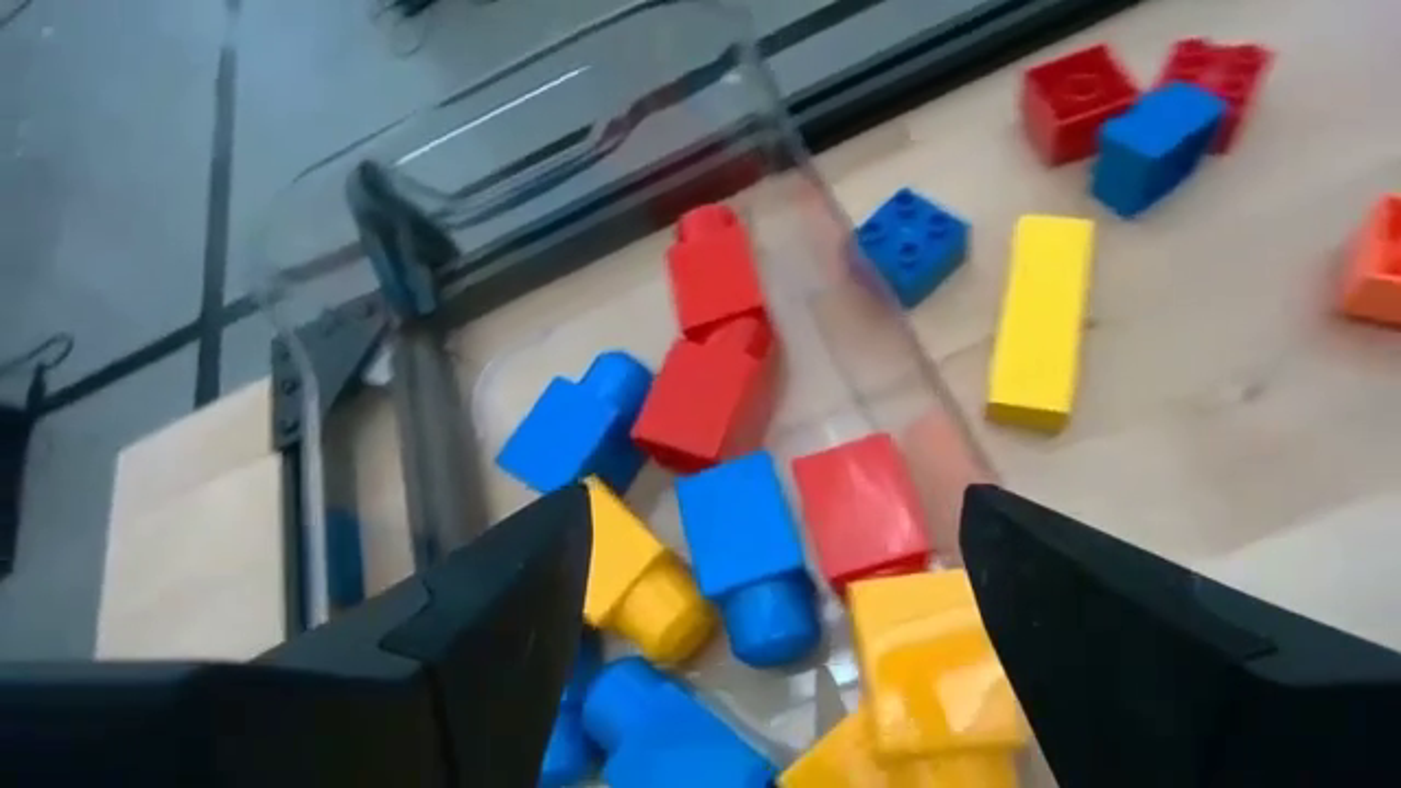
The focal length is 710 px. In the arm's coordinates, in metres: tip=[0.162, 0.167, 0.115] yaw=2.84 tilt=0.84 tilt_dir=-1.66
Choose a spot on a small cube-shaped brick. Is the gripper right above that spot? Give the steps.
Small cube-shaped brick: at (736, 515)
Where the gripper would land: (836, 644)
Gap right in the image ≈ -0.025 m
Gap up in the image ≈ 0.033 m
Image right, in the arm's axes = (cos(yaw), sin(yaw)) = (cos(2.84), sin(2.84)) = (-0.955, 0.297)
Image up, in the arm's axes = (-sin(yaw), cos(yaw)) = (-0.297, -0.955)
Move = gap right × image right + gap up × image up = -0.025 × (-0.955, 0.297) + 0.033 × (-0.297, -0.955) = (0.014, -0.039) m
Goal = tip + move = (0.162, 0.167) + (0.014, -0.039) = (0.176, 0.128) m
Length of the move = √(0.014² + (-0.039)²) = 0.041 m
Lined up (within 0.02 m)? 0.041 ≥ 0.02, so no
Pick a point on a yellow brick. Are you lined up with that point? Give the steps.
Yellow brick: at (1034, 375)
Where the gripper would land: (836, 644)
Gap right in the image ≈ 0.071 m
Gap up in the image ≈ 0.079 m
Image right, in the arm's axes = (cos(yaw), sin(yaw)) = (cos(2.84), sin(2.84)) = (-0.955, 0.297)
Image up, in the arm's axes = (-sin(yaw), cos(yaw)) = (-0.297, -0.955)
Move = gap right × image right + gap up × image up = 0.071 × (-0.955, 0.297) + 0.079 × (-0.297, -0.955) = (-0.091, -0.054) m
Goal = tip + move = (0.162, 0.167) + (-0.091, -0.054) = (0.071, 0.113) m
Length of the move = √((-0.091)² + (-0.054)²) = 0.106 m
Lined up (within 0.02 m)? 0.106 ≥ 0.02, so no
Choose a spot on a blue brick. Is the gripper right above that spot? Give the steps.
Blue brick: at (1154, 141)
Where the gripper would land: (836, 644)
Gap right in the image ≈ 0.119 m
Gap up in the image ≈ 0.149 m
Image right, in the arm's axes = (cos(yaw), sin(yaw)) = (cos(2.84), sin(2.84)) = (-0.955, 0.297)
Image up, in the arm's axes = (-sin(yaw), cos(yaw)) = (-0.297, -0.955)
Move = gap right × image right + gap up × image up = 0.119 × (-0.955, 0.297) + 0.149 × (-0.297, -0.955) = (-0.158, -0.107) m
Goal = tip + move = (0.162, 0.167) + (-0.158, -0.107) = (0.004, 0.060) m
Length of the move = √((-0.158)² + (-0.107)²) = 0.191 m
Lined up (within 0.02 m)? 0.191 ≥ 0.02, so no
